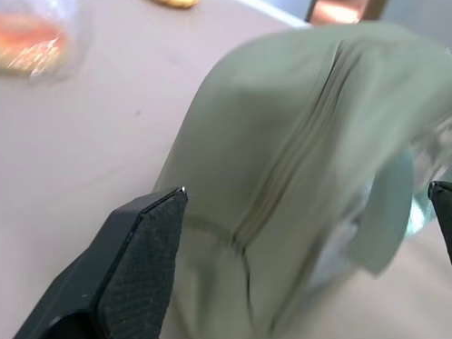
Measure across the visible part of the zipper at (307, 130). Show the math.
Real size: about 9.7 cm
Opposite edges: (240, 251), (358, 41)
Size in the image = sqrt((358 - 240)^2 + (251 - 41)^2) = 241 px
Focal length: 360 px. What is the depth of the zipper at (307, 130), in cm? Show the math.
Distance = focal length * real size / size in the image = 360 * 9.7 / 241 = 14.5 cm
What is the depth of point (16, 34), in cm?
33.9
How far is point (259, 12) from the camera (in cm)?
82.3
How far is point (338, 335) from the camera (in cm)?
22.9
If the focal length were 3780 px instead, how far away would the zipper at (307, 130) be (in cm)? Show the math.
Distance = focal length * real size / size in the image = 3780 * 9.7 / 241 = 152.1 cm
